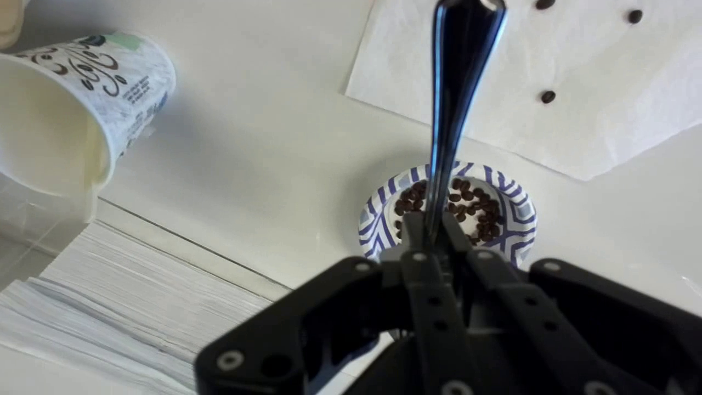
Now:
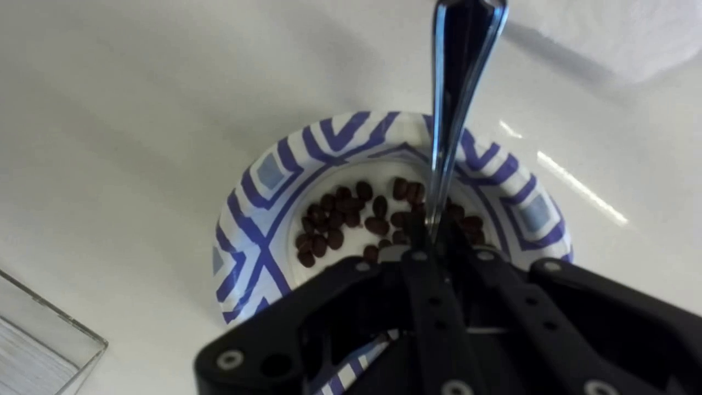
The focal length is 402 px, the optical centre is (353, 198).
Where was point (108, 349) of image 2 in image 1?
hidden
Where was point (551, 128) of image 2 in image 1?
[546, 195]
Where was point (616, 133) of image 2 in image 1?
[577, 196]
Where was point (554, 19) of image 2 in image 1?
[548, 154]
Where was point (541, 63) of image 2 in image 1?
[542, 171]
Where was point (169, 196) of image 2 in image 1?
[349, 231]
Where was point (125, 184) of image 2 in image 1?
[325, 227]
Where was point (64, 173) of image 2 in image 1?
[292, 224]
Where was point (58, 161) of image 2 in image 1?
[289, 219]
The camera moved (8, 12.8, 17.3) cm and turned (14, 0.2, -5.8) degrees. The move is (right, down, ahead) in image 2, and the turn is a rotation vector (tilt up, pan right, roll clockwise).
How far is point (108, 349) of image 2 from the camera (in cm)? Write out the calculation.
Same point in image 1: hidden, so can't triangulate
Depth ≈ 25.0 cm
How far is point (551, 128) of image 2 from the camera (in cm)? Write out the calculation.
Same point in image 1: (546, 195)
Lens distortion: small
With the camera's turn undone = (546, 195) rotated by (-14, -0.2, 5.8) degrees = (545, 315)
Parallax in y = 315 - 128 = 187 px
Pixels from centre = 315 - 198 = 117 px
Depth = (focal length · move down - pixels from centre · move ahead) / parallax = (402 · 12.8 - 117 · 17.3) / 187 = (5145.6 - 2024.1) / 187 = 3121.5 / 187 = 16.7 cm
